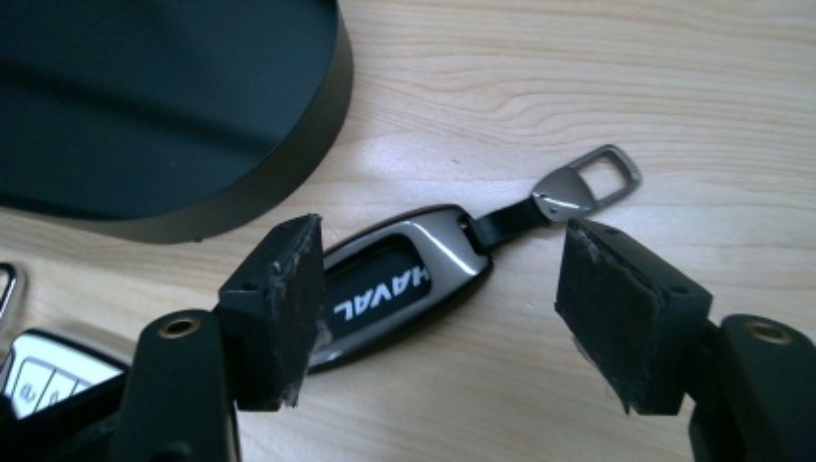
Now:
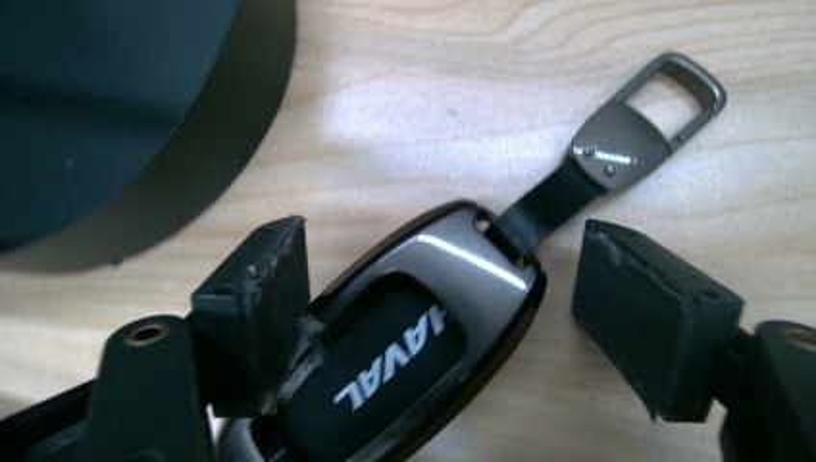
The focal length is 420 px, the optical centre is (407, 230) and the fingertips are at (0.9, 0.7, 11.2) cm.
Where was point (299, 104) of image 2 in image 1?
[347, 143]
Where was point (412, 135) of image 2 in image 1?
[426, 174]
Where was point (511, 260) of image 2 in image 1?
[475, 250]
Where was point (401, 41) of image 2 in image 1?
[425, 109]
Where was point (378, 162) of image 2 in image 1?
[400, 189]
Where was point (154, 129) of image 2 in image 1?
[243, 149]
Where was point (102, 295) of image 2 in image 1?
[185, 262]
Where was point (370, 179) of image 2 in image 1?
[394, 200]
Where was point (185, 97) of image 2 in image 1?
[276, 129]
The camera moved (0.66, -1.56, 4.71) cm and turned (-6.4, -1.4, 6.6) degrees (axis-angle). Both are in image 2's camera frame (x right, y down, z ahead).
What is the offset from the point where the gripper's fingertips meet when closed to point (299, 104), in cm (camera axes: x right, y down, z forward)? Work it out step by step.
In image 1: (347, 143)
Lens distortion: small
With the camera's turn undone = (347, 143) rotated by (6.4, 1.4, -6.6) degrees = (343, 100)
Shift in x = 343 − 299 = 44 px
Pixels from centre = 343 − 407 = -64 px
Depth = (focal length × move right − pixels from centre × move ahead) / shift = (420 × 0.66 − (-64) × 4.71) / 44 = (277.2 − (-301.44)) / 44 = 578.64 / 44 = 13.2 cm
Right of the camera = (x − centre x) × depth / focal length = (299 − 407) × 13.2 / 420 = -3.4 cm
Down from the camera = (y − centre y) × depth / focal length = (104 − 230) × 13.2 / 420 = -4.0 cm
Offset = (right, down, depth) − fingertips = (-3.4, -4.0, 13.2) − (0.9, 0.7, 11.2) = (-4.3, -4.7, 2.0) cm
Between the fingers? no
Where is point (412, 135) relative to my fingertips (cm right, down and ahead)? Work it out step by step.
In image 1: (426, 174)
Lens distortion: small
With the camera's turn undone = (426, 174) rotated by (6.4, 1.4, -6.6) degrees = (427, 123)
Shift in x = 427 − 412 = 15 px
Pixels from centre = 427 − 407 = 20 px
Depth = (focal length × move right − pixels from centre × move ahead) / shift = (420 × 0.66 − 20 × 4.71) / 15 = (277.2 − 94.2) / 15 = 183 / 15 = 12.2 cm
Right of the camera = (x − centre x) × depth / focal length = (412 − 407) × 12.2 / 420 = 0.1 cm
Down from the camera = (y − centre y) × depth / focal length = (135 − 230) × 12.2 / 420 = -2.8 cm
Offset = (right, down, depth) − fingertips = (0.1, -2.8, 12.2) − (0.9, 0.7, 11.2) = (-0.8, -3.5, 1.0) cm
Between the fingers? no
